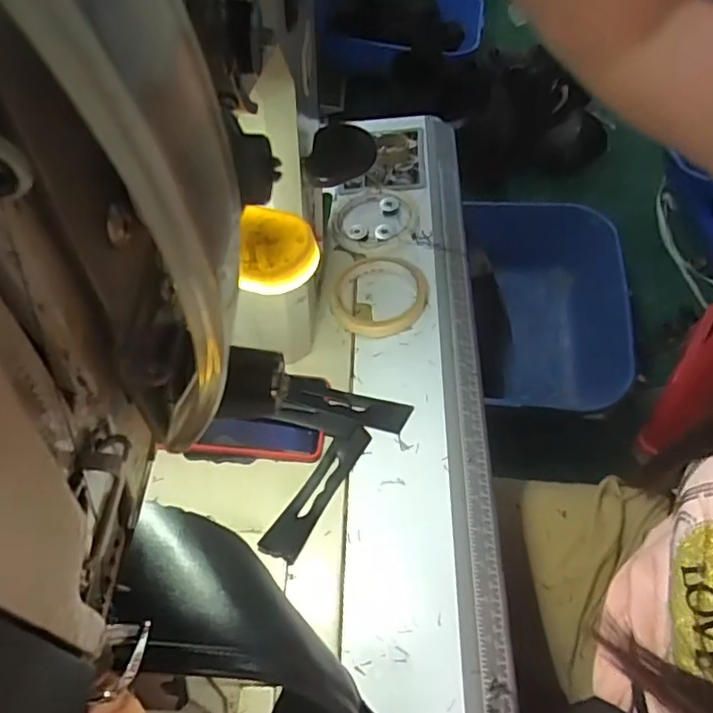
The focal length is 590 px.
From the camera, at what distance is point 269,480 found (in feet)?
1.581

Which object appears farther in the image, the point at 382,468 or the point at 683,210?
the point at 683,210

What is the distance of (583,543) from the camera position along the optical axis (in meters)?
0.542

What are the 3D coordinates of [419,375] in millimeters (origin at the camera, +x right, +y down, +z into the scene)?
(56, 17, 523)

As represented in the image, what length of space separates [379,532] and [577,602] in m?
0.211

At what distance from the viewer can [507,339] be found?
140.3 cm

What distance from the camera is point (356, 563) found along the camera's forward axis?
1.435ft

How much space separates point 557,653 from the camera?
1.710 ft

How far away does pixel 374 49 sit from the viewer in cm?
201.3

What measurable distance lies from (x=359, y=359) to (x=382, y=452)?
0.100 meters

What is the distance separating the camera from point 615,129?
1.701 meters

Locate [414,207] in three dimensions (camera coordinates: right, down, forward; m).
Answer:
(0.063, -0.162, 0.641)

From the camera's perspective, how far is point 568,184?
1.733 m

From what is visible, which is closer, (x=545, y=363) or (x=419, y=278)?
(x=419, y=278)

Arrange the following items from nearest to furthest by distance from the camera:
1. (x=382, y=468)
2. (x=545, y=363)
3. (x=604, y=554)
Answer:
(x=382, y=468) < (x=604, y=554) < (x=545, y=363)

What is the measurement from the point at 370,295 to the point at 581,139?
1.419m

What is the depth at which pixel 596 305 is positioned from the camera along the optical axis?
144.4 cm

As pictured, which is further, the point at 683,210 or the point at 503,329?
the point at 683,210

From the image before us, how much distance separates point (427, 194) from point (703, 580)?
479mm

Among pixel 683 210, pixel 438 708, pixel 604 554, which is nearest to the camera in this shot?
pixel 438 708

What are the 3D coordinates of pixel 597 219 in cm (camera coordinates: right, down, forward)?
(61.6, -35.0, 151.2)

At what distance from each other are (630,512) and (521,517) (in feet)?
0.325

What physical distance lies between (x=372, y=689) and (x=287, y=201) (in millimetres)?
324
